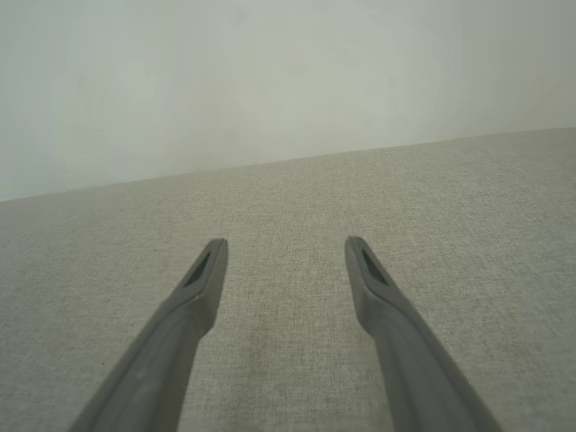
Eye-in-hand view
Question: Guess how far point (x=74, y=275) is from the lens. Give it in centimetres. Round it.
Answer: 21 centimetres.

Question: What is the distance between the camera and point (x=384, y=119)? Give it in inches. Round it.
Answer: 19 inches.

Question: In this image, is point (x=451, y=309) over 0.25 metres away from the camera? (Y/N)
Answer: N.

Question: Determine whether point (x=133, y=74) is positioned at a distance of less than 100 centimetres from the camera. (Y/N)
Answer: Y.

